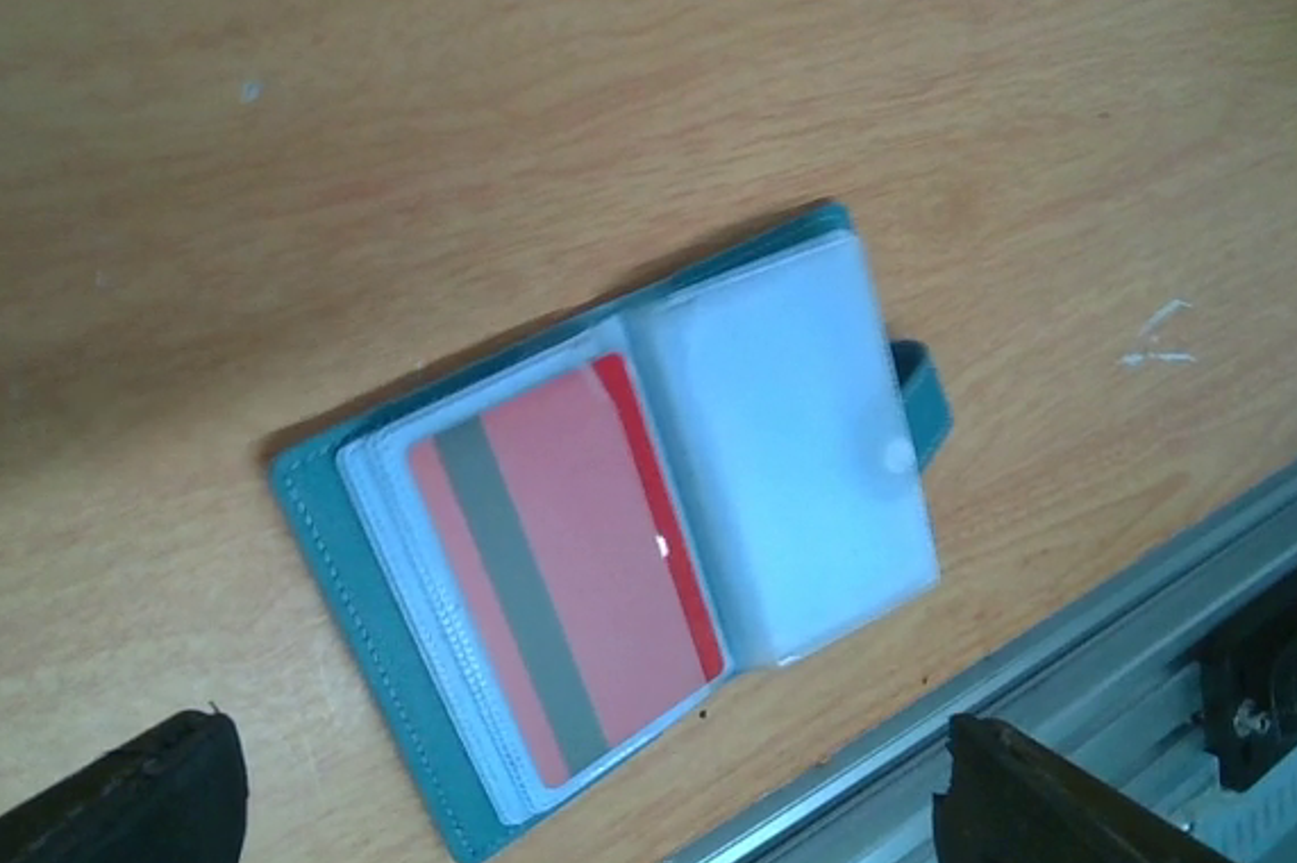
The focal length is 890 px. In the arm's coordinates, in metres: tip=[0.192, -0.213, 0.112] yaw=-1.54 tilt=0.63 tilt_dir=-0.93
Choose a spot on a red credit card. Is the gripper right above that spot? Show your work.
Red credit card: pixel (557, 582)
Going straight down, the gripper lands at: (350, 573)
Gap right in the picture ≈ 0.044 m
Gap up in the picture ≈ -0.005 m
Picture right, in the arm's axes = (cos(yaw), sin(yaw)) = (cos(-1.54), sin(-1.54)) = (0.031, -1.000)
Picture up, in the arm's axes = (-sin(yaw), cos(yaw)) = (1.000, 0.031)
Move = gap right * picture right + gap up * picture up = 0.044 * (0.031, -1.000) + (-0.005) * (1.000, 0.031) = (-0.004, -0.044) m
Target = tip + move = (0.192, -0.213) + (-0.004, -0.044) = (0.188, -0.257) m
Distance to move = sqrt((-0.004)^2 + (-0.044)^2) = 0.044 m
Lined up (within 0.02 m)? 0.044 >= 0.02, so no
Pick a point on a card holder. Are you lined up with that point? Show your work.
Card holder: pixel (330, 548)
Going straight down, the gripper lands at: (350, 573)
Gap right in the picture ≈ -0.004 m
Gap up in the picture ≈ 0.006 m
Picture right, in the arm's axes = (cos(yaw), sin(yaw)) = (cos(-1.54), sin(-1.54)) = (0.031, -1.000)
Picture up, in the arm's axes = (-sin(yaw), cos(yaw)) = (1.000, 0.031)
Move = gap right * picture right + gap up * picture up = -0.004 * (0.031, -1.000) + 0.006 * (1.000, 0.031) = (0.006, 0.004) m
Target = tip + move = (0.192, -0.213) + (0.006, 0.004) = (0.198, -0.209) m
Distance to move = sqrt(0.006^2 + 0.004^2) = 0.007 m
Lined up (within 0.02 m)? 0.007 < 0.02, so yes
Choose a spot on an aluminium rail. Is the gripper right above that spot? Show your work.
Aluminium rail: pixel (1046, 662)
Going straight down, the gripper lands at: (350, 573)
Gap right in the picture ≈ 0.241 m
Gap up in the picture ≈ -0.061 m
Picture right, in the arm's axes = (cos(yaw), sin(yaw)) = (cos(-1.54), sin(-1.54)) = (0.031, -1.000)
Picture up, in the arm's axes = (-sin(yaw), cos(yaw)) = (1.000, 0.031)
Move = gap right * picture right + gap up * picture up = 0.241 * (0.031, -1.000) + (-0.061) * (1.000, 0.031) = (-0.054, -0.243) m
Target = tip + move = (0.192, -0.213) + (-0.054, -0.243) = (0.138, -0.456) m
Distance to move = sqrt((-0.054)^2 + (-0.243)^2) = 0.249 m
Lined up (within 0.02 m)? 0.249 >= 0.02, so no
